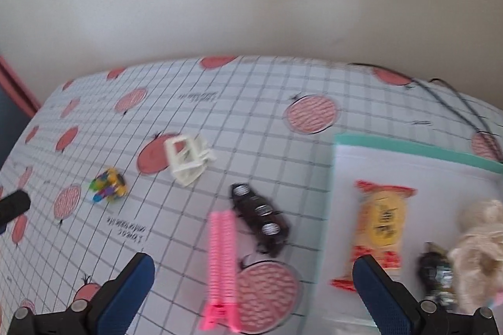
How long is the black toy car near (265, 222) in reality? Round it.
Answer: 7 centimeters
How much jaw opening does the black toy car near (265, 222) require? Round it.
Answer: 3 centimeters
